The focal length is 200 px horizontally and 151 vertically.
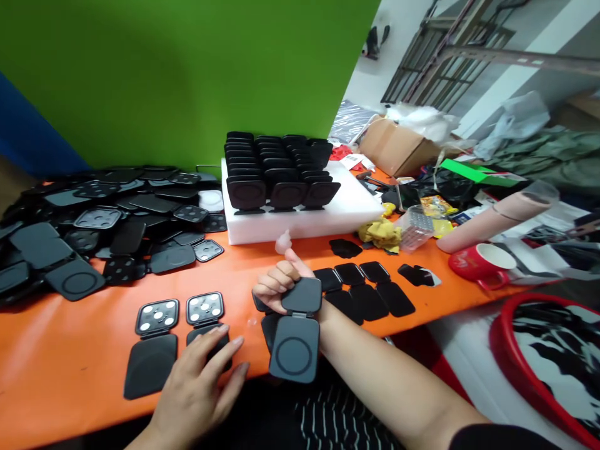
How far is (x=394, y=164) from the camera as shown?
0.807 metres

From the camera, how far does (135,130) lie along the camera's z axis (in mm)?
439

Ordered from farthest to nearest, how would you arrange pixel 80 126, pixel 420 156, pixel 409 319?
pixel 420 156 > pixel 80 126 > pixel 409 319

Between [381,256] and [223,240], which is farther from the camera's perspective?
[381,256]

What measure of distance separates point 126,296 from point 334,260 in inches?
16.06

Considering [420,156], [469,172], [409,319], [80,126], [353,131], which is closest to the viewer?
[409,319]

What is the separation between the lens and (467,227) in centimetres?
49.4

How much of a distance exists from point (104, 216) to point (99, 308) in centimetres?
21.5

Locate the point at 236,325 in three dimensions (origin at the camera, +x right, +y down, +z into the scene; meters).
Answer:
(-0.107, 0.225, 0.330)

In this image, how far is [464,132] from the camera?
1641 millimetres

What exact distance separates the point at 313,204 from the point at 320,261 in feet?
0.587

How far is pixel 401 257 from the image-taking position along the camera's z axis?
50.8 cm

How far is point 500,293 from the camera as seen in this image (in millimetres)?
473

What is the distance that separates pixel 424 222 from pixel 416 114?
56.3 centimetres

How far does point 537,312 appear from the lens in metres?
0.455

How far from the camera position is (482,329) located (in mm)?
471

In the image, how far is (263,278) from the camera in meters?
0.278

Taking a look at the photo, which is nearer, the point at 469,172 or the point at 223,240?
the point at 223,240

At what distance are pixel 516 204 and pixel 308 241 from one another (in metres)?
0.428

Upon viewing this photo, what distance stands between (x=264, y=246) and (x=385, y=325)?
0.316 m

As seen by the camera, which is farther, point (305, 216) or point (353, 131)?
point (353, 131)

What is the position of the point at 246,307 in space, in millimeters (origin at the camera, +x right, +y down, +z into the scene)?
(-98, 199, 356)

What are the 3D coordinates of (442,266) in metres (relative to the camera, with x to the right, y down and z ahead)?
(0.361, 0.140, 0.508)
